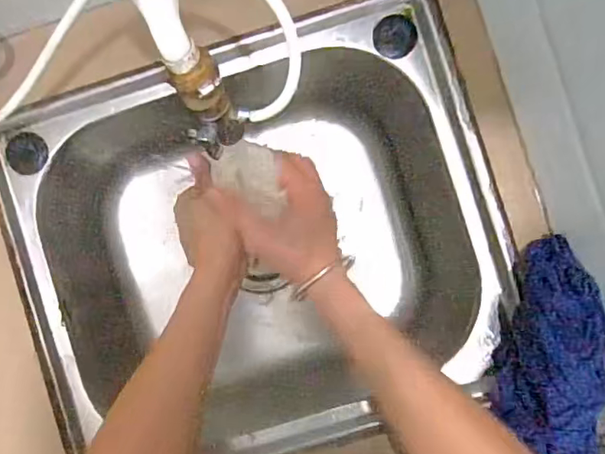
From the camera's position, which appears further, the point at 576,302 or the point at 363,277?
the point at 363,277

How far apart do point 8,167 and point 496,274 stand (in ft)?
1.537

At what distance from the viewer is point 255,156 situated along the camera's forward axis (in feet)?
1.486

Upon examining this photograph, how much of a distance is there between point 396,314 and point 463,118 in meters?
0.258

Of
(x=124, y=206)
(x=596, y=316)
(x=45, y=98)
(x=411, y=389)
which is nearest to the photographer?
(x=411, y=389)

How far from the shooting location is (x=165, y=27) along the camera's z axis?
0.310m

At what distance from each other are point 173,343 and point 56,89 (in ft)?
0.870

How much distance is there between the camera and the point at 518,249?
48.0cm

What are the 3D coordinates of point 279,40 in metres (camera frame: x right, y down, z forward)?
(-0.023, -0.174, 0.499)

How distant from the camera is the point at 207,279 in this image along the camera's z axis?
43.2 cm

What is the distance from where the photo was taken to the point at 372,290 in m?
0.665

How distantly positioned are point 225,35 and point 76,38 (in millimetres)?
139

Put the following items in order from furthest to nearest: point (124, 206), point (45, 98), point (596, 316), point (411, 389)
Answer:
1. point (124, 206)
2. point (45, 98)
3. point (596, 316)
4. point (411, 389)

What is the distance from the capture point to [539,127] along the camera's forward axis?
46.9 centimetres

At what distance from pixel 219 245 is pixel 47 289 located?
0.593 feet

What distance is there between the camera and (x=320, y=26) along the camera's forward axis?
49.9 centimetres

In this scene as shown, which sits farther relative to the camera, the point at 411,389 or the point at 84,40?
the point at 84,40

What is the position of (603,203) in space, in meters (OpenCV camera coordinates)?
(0.218, -0.016, 0.407)

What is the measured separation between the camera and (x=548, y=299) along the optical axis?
45.5 centimetres

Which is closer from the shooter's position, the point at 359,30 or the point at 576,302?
the point at 576,302

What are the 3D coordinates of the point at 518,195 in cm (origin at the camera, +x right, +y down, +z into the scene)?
(18.8, -2.7, 48.2)

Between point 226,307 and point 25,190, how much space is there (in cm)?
22.9

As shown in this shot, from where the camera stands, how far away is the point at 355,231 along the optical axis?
0.675 m
